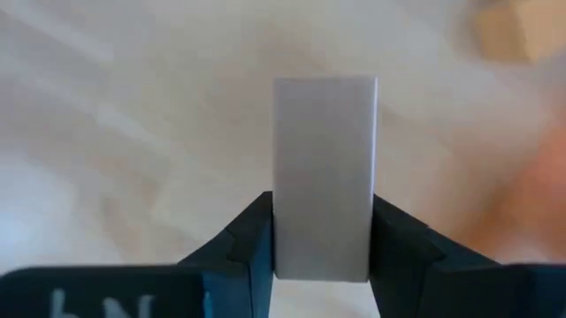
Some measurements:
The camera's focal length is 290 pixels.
What's the distance from my viewpoint to the pale wood block at (323, 177)?
0.082m
Order the point at (302, 167) and the point at (146, 97) by distance to the camera: which is closest?
the point at (302, 167)
The point at (182, 213) — depth?
0.191m
what's the real distance the point at (158, 93) to the pale wood block at (323, 177)
0.123m
How far does the camera sit from the point at (264, 285)?
0.082m
Distance, the point at (264, 285) to the point at (136, 33)?
0.144m
